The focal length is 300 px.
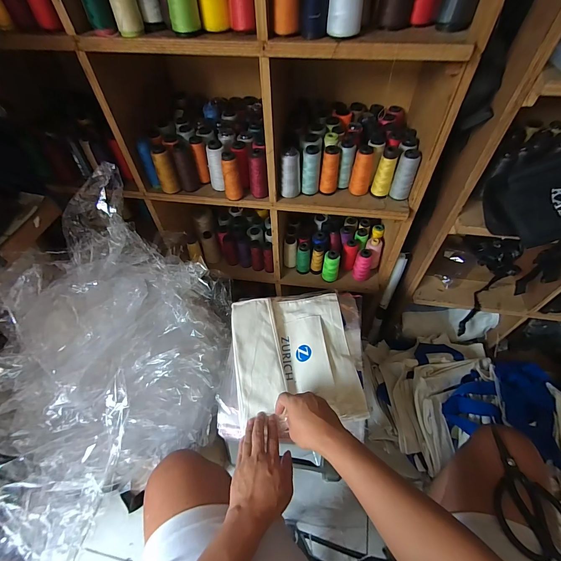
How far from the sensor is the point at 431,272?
1018mm

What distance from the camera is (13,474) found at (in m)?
0.481

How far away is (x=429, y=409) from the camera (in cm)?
81.2

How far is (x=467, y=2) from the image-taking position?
0.461 m

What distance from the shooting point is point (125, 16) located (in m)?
0.493

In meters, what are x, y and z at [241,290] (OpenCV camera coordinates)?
(-0.169, 0.043, 1.299)

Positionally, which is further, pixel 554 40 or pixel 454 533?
pixel 554 40

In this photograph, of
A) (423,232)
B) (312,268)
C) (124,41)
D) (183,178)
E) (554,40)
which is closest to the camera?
(554,40)

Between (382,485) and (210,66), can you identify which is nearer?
(382,485)

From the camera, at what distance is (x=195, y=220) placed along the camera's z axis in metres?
1.035

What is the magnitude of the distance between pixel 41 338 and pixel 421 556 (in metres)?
0.743

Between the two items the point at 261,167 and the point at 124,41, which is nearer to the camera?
the point at 124,41

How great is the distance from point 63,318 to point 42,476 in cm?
28.4

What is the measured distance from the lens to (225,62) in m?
0.792

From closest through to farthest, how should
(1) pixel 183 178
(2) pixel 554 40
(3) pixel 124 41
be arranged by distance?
(2) pixel 554 40 → (3) pixel 124 41 → (1) pixel 183 178

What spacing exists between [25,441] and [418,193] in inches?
38.70

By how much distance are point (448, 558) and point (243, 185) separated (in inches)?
28.66

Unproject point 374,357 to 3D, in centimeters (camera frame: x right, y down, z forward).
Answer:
(31.7, 25.9, 100.2)

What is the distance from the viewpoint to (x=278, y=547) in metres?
0.438

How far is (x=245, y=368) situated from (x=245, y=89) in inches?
29.29

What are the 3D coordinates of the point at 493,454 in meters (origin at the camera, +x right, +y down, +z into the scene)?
(0.346, 0.282, 0.483)

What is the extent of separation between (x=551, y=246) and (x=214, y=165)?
2.665 ft

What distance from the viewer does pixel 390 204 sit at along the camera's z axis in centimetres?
73.3
